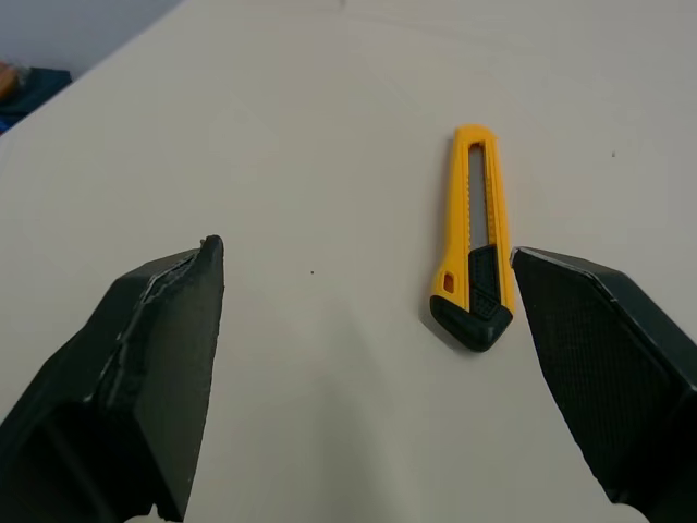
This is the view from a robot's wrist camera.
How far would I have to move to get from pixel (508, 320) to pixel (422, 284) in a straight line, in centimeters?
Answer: 3.8 centimeters.
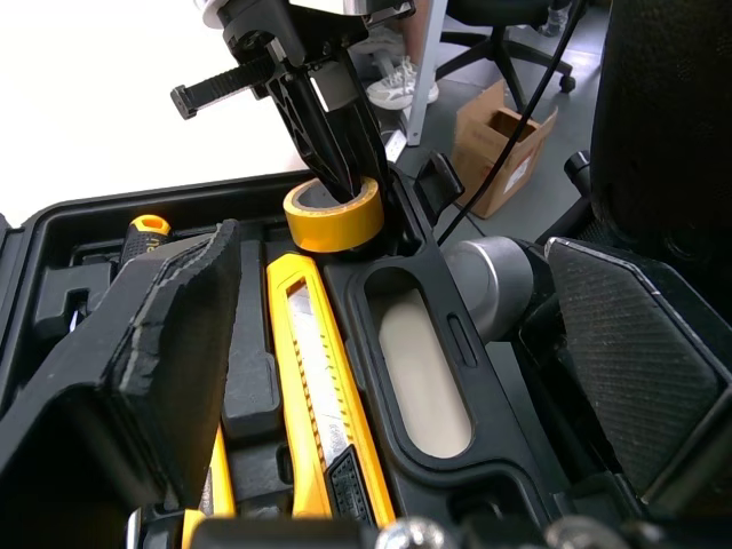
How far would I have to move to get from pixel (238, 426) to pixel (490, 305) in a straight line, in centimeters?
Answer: 23.9 centimeters.
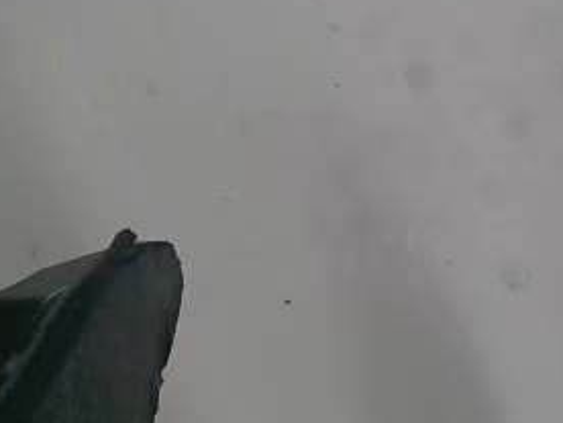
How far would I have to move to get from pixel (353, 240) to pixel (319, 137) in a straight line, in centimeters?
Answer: 2.2 centimeters.
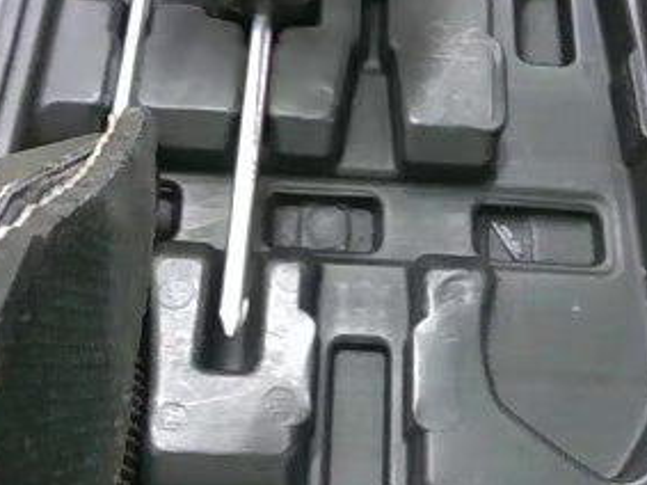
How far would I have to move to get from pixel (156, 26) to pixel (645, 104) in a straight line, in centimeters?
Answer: 10.9 centimeters.
